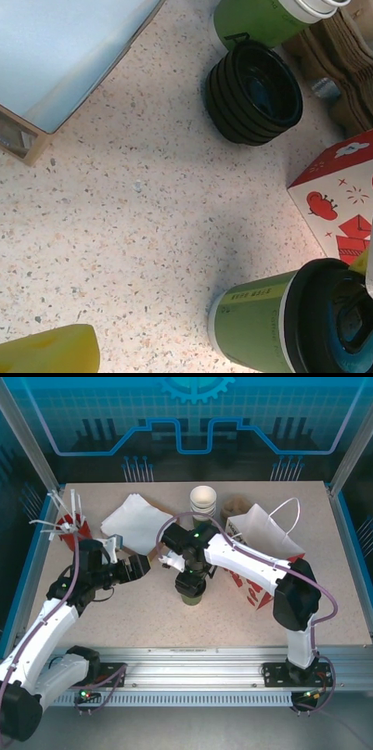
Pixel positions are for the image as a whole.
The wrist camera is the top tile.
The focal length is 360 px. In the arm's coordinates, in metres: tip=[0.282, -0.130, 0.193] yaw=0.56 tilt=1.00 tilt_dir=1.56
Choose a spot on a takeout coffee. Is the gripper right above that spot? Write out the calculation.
Takeout coffee: at (252, 318)
Where the gripper would land: (53, 332)
Offset right in the image ≈ 0.104 m
Offset up in the image ≈ 0.010 m
Image right, in the arm's axes = (cos(yaw), sin(yaw)) = (cos(0.56), sin(0.56)) = (0.847, 0.531)
Image up, in the arm's axes = (-sin(yaw), cos(yaw)) = (-0.531, 0.847)
Move = offset right * image right + offset up * image up = 0.104 * (0.847, 0.531) + 0.010 * (-0.531, 0.847) = (0.083, 0.064) m
Target = tip + move = (0.282, -0.130) + (0.083, 0.064) = (0.365, -0.066) m
Distance to move = sqrt(0.083^2 + 0.064^2) = 0.105 m
Lined up (within 0.02 m)? 0.105 >= 0.02, so no
